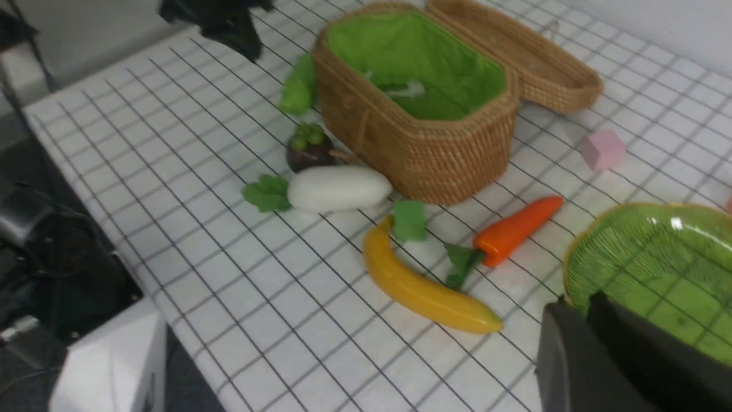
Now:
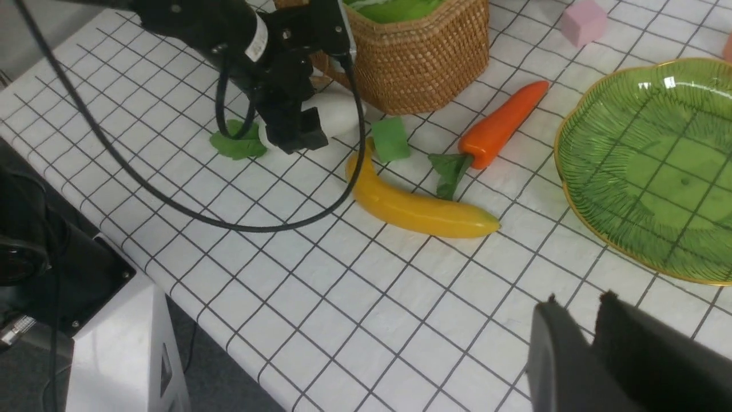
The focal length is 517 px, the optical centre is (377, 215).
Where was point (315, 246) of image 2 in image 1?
[322, 308]
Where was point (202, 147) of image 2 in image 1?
[229, 191]
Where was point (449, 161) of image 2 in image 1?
[463, 253]
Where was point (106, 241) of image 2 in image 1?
[121, 260]
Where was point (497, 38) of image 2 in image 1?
[520, 148]
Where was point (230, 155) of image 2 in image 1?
[255, 203]
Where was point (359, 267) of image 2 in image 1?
[360, 339]
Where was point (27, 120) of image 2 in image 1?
[66, 129]
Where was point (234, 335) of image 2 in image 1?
[227, 381]
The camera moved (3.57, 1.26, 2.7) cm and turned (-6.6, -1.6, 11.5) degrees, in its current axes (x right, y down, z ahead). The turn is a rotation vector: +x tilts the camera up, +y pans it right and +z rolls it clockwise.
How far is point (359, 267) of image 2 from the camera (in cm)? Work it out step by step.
Same point in image 1: (360, 339)
Lens distortion: small
With the camera's turn undone = (360, 339) rotated by (6.6, 1.6, -11.5) degrees = (393, 277)
Shift in x = 393 − 359 = 34 px
Pixels from centre = 393 − 377 = 16 px
Depth = (focal length × move right − pixels from centre × move ahead) ÷ shift = (517 × 3.57 − 16 × 2.7) ÷ 34 = (1845.69 − 43.2) ÷ 34 = 1802.49 ÷ 34 = 53.0 cm
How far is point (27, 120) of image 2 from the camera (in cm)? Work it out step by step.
Same point in image 1: (66, 129)
Lens distortion: small
With the camera's turn undone = (66, 129) rotated by (6.6, 1.6, -11.5) degrees = (63, 132)
Shift in x = 63 − 27 = 36 px
Pixels from centre = 63 − 377 = -314 px
Depth = (focal length × move right − pixels from centre × move ahead) ÷ shift = (517 × 3.57 − (-314) × 2.7) ÷ 36 = (1845.69 − (-847.8)) ÷ 36 = 2693.49 ÷ 36 = 74.8 cm
